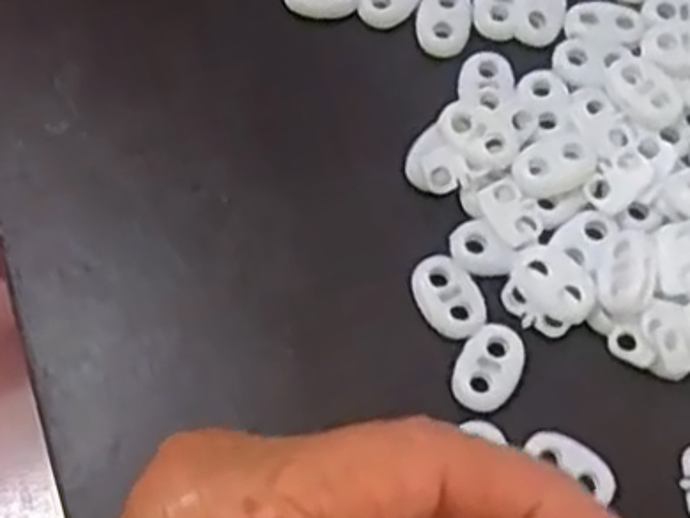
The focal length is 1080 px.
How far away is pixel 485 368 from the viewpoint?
0.272 meters

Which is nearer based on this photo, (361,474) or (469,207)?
(361,474)

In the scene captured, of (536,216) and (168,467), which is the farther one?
(536,216)

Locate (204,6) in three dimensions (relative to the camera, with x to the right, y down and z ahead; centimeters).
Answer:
(-4.3, -7.7, 32.3)

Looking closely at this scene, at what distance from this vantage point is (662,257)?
0.885ft

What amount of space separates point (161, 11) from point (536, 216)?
0.436 feet

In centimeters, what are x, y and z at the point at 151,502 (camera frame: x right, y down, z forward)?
(-3.4, 4.3, 18.9)

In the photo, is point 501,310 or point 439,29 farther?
point 439,29

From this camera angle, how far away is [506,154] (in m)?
0.287

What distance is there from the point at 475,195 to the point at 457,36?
5.0 centimetres

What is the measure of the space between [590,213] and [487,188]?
27 millimetres

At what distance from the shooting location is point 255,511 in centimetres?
18.3

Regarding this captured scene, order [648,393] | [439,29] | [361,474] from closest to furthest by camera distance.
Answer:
[361,474], [648,393], [439,29]

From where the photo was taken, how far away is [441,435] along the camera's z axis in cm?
19.7

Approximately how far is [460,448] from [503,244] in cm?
9.5

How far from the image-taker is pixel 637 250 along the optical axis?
0.271 m

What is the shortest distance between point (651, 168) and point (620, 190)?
0.010 m

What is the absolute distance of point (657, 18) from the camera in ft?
1.002

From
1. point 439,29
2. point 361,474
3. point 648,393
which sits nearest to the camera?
point 361,474

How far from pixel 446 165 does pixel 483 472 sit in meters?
0.113

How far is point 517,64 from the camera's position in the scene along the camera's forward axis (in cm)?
30.2

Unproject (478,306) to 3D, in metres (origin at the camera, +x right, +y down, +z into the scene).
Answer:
(0.034, 0.012, 0.279)

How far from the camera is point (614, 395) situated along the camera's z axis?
27.2 cm
